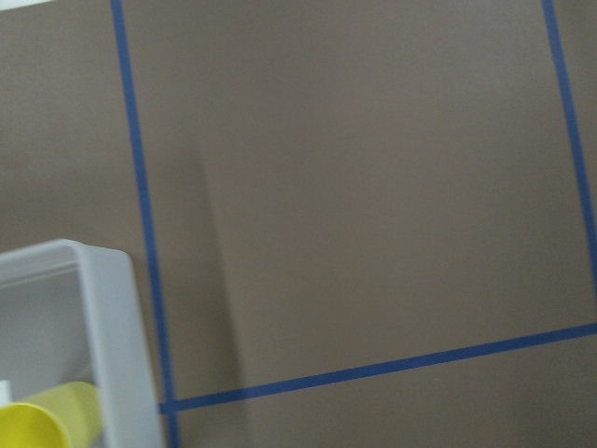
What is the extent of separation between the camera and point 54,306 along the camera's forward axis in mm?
364

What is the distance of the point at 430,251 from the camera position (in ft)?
1.23

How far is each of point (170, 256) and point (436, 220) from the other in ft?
0.76

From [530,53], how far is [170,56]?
316mm

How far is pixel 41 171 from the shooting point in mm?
368

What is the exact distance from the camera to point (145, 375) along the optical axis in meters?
0.36

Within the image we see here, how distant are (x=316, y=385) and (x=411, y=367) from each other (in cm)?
8.4

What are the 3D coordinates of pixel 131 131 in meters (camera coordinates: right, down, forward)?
(-0.143, -0.082, 0.371)

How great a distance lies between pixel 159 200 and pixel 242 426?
0.20 m

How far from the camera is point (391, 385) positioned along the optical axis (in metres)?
0.37

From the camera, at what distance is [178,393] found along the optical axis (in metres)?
0.37

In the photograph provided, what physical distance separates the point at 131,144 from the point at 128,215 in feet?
0.20

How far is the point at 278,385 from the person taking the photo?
37.0 cm

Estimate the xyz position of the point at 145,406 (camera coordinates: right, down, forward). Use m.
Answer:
(-0.126, 0.147, 0.355)

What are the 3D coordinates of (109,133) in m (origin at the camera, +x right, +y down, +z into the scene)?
(-0.161, -0.080, 0.370)

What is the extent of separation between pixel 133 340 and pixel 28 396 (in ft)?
0.34

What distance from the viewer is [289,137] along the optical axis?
0.38m

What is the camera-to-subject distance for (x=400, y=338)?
37.4 cm
